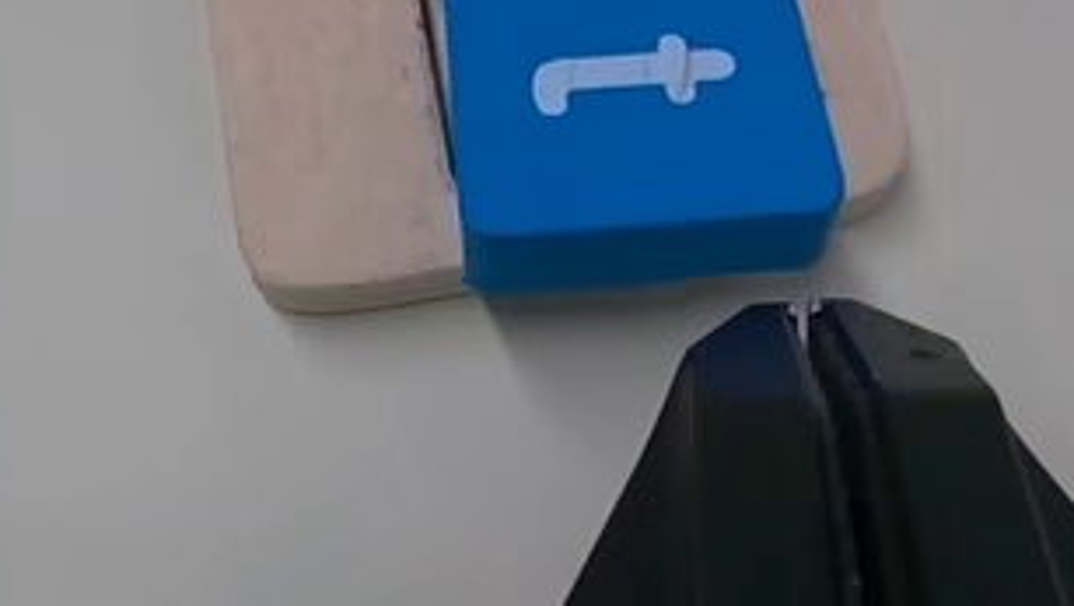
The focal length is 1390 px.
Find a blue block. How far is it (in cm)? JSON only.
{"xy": [641, 134], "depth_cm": 12.2}
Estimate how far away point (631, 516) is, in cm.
7.5
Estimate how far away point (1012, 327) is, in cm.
13.7
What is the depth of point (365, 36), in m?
0.14
